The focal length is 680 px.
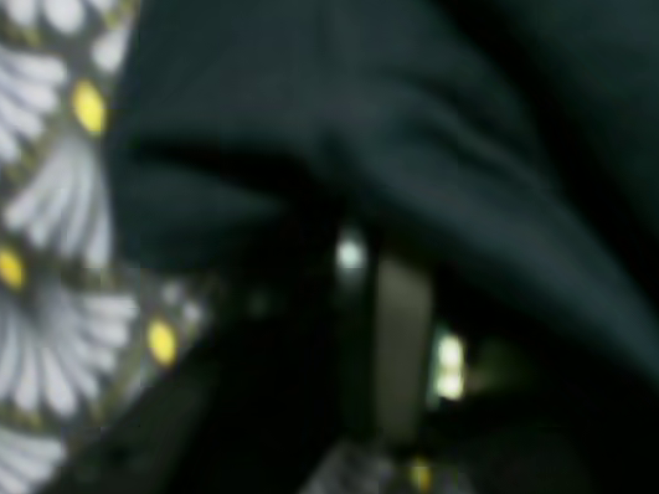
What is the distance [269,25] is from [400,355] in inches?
2.20

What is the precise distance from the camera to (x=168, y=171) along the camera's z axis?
0.355ft

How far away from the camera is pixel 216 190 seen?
0.352 ft

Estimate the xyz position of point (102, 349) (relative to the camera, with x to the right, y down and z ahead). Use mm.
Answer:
(-39, 18, 120)

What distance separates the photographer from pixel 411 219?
0.095m

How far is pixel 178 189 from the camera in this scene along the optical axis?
0.108m

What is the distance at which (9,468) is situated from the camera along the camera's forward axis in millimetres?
122

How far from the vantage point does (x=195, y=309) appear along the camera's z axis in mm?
120

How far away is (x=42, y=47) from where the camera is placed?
0.372 feet

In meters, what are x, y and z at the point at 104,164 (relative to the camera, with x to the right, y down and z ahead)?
(-0.036, -0.014, 0.114)

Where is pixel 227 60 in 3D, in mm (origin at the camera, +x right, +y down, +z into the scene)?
(-16, -30, 108)

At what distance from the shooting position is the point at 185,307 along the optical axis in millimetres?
120

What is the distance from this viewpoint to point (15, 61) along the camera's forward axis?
0.373 ft
